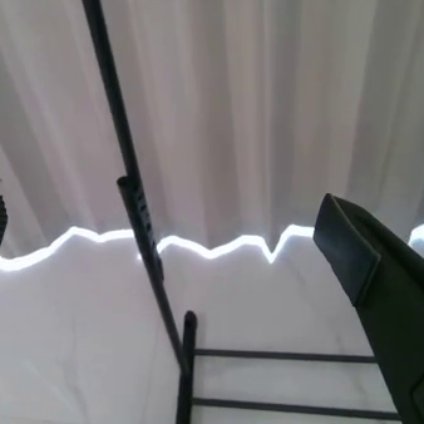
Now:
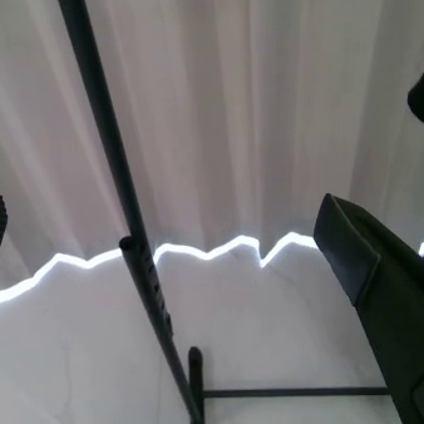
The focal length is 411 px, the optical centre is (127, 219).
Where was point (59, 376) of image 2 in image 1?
[67, 333]
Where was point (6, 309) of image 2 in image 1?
[22, 275]
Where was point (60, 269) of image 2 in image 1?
[75, 241]
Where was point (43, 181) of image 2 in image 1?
[63, 154]
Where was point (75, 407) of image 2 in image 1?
[80, 359]
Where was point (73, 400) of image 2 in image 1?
[78, 354]
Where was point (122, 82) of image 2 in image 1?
[138, 64]
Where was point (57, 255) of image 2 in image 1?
[72, 228]
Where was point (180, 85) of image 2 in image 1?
[190, 70]
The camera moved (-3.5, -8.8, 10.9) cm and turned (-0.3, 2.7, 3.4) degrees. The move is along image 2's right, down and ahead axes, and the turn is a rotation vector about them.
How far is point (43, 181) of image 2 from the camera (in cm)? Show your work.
In image 1: (63, 154)
Lens distortion: small
With the camera's turn undone = (63, 154) rotated by (0.3, -2.7, -3.4) degrees = (39, 156)
Disparity in y = 156 - 181 = -25 px
Pixels from centre = 156 - 219 = -63 px
Depth = (focal length * move down - pixels from centre * move ahead) / disparity = (411 * (-8.8) - (-63) * 10.9) / (-25) = (-3616.8 - (-686.7)) / (-25) = -2930.1 / (-25) = 117.2 cm
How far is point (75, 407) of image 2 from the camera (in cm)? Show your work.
In image 1: (80, 359)
Lens distortion: small
With the camera's turn undone = (80, 359) rotated by (0.3, -2.7, -3.4) degrees = (69, 361)
Disparity in y = 361 - 407 = -46 px
Pixels from centre = 361 - 219 = 142 px
Depth = (focal length * move down - pixels from centre * move ahead) / disparity = (411 * (-8.8) - 142 * 10.9) / (-46) = (-3616.8 - 1547.8) / (-46) = -5164.6 / (-46) = 112.3 cm
